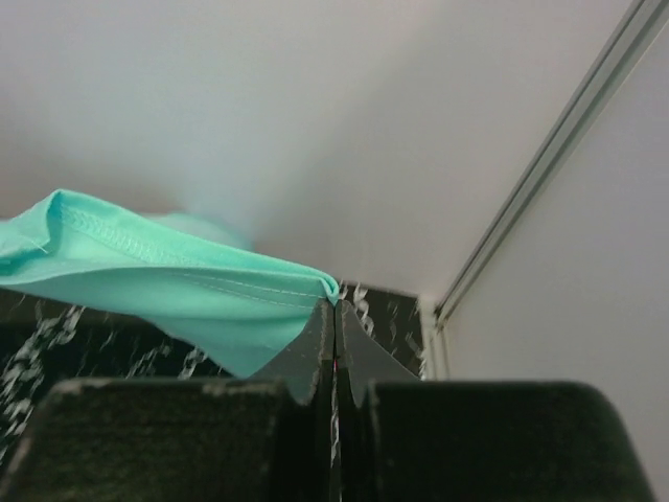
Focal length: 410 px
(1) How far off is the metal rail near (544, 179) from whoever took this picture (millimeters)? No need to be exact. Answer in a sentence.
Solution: The metal rail near (544, 179) has a depth from the camera of 581 mm.
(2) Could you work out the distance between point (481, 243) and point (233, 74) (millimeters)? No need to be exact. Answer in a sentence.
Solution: The distance separating point (481, 243) and point (233, 74) is roughly 476 mm.
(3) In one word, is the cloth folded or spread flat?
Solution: Folded
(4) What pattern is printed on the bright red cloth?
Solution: The cloth is plain teal, not red.
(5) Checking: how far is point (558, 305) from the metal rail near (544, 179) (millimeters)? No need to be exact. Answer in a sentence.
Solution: Taking depth into account, point (558, 305) and the metal rail near (544, 179) are 188 mm apart.
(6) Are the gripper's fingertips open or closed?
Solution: Closed, pinching the fabric
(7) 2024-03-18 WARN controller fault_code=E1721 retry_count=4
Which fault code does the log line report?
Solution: E1721
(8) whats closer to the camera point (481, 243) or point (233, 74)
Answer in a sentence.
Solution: In this photo, of point (481, 243) and point (233, 74), the one closer to the camera is point (233, 74).
